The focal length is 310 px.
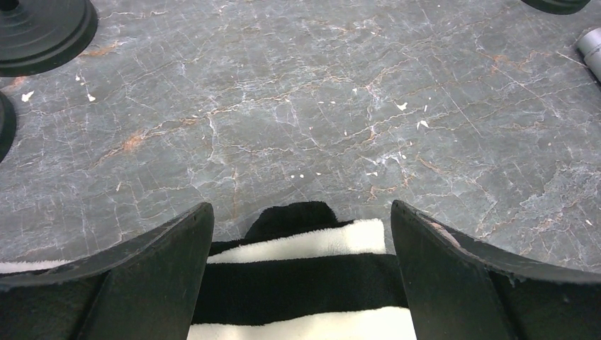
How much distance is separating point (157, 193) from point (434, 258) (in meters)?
0.20

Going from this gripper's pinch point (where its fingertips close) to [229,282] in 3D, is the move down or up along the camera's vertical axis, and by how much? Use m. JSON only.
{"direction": "down", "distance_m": 0.043}

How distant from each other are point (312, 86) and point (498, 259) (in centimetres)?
22.7

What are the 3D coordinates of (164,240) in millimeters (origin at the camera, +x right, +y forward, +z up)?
(-45, 97, -22)

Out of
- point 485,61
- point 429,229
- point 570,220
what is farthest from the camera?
point 485,61

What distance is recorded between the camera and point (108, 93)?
9.91 inches

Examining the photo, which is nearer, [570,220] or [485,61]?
[570,220]

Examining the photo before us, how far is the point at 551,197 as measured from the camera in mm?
261

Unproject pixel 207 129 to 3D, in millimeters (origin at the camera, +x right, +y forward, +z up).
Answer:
(-80, 249, 33)

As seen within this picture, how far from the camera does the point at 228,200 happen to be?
0.747 feet

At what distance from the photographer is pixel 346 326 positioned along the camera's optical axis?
0.17m

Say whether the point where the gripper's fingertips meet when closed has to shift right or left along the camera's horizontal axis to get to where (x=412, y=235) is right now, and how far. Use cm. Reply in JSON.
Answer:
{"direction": "right", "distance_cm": 4.3}

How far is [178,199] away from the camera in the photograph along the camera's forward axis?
0.735 ft

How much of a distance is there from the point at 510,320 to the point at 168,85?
276 millimetres

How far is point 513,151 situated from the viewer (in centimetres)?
27.5

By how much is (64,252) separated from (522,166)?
364 millimetres

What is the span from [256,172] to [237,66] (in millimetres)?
106

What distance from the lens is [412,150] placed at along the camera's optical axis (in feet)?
0.86

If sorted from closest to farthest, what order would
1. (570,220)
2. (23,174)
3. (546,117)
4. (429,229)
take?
(429,229)
(23,174)
(570,220)
(546,117)

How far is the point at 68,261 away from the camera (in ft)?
0.66

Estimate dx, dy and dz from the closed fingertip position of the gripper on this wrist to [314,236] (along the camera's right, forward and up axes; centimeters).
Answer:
(0.7, 3.3, -2.1)

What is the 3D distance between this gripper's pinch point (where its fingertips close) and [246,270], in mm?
51

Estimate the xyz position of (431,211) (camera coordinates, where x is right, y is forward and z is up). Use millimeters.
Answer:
(100, 243, -32)

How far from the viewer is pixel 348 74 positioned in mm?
289

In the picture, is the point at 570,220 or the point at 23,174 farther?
the point at 570,220

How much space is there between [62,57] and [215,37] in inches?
4.97
